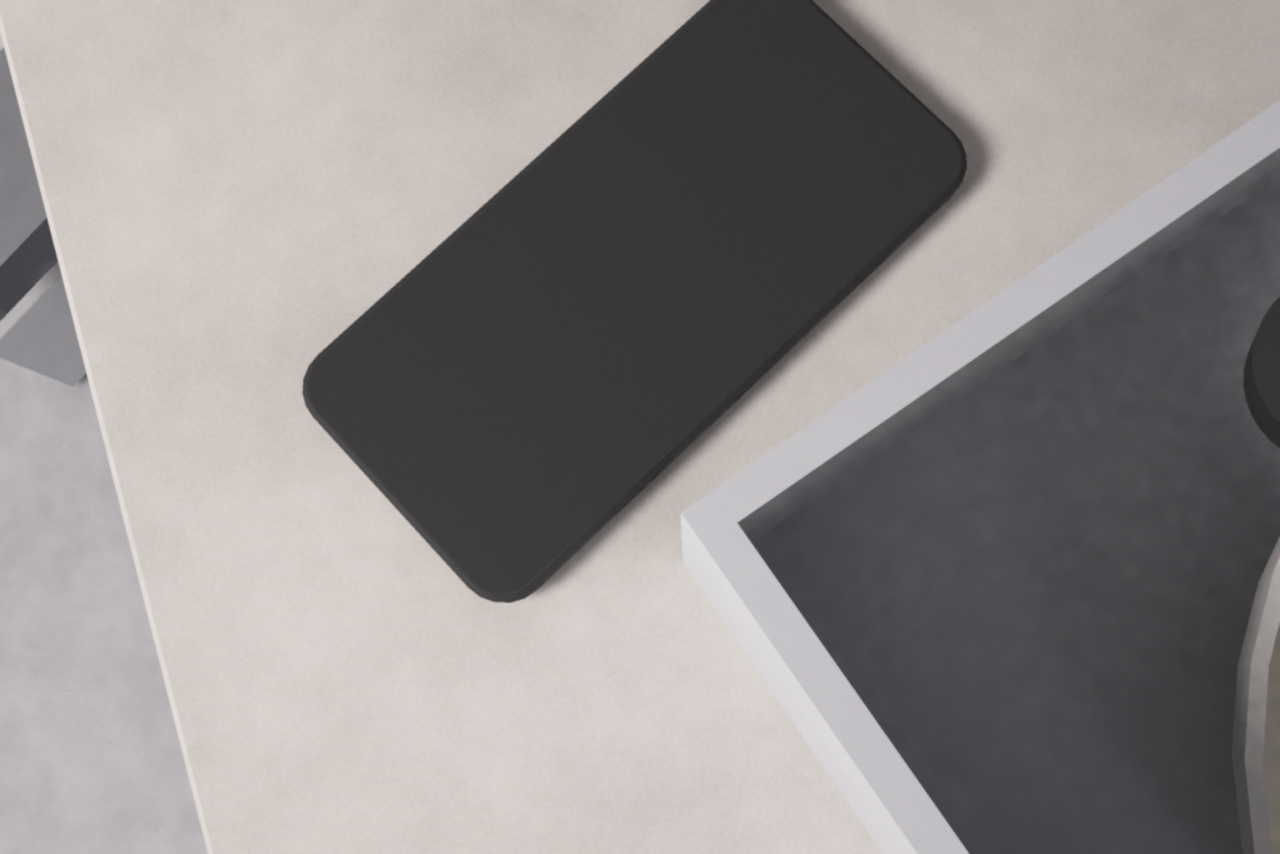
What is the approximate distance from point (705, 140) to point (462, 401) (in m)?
0.085

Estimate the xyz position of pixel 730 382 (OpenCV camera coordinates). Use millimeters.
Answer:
(21, -10, 278)

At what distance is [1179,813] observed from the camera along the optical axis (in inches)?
10.38

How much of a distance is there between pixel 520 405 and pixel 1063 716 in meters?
0.141

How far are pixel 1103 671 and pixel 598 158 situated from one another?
0.166 meters

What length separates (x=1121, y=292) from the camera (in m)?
0.284

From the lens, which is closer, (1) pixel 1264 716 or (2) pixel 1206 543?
(1) pixel 1264 716

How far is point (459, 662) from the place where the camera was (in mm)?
278

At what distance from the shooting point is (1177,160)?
0.292 metres

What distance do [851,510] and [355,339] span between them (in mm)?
123

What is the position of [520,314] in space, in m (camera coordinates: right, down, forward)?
(-0.028, -0.026, 0.283)

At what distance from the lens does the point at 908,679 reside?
0.270m

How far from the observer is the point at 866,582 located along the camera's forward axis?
0.900ft

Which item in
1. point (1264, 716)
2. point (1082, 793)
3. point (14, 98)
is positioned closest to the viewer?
point (1264, 716)

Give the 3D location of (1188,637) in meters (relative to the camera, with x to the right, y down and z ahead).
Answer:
(0.123, 0.047, 0.270)

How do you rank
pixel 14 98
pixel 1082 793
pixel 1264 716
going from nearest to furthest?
1. pixel 1264 716
2. pixel 1082 793
3. pixel 14 98

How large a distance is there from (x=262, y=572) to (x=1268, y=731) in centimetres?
22.1

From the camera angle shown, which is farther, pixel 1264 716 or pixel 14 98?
pixel 14 98

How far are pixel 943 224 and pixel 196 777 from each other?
219mm

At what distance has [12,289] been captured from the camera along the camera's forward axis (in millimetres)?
1239

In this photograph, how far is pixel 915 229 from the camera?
0.286 m

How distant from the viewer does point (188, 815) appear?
115.7cm
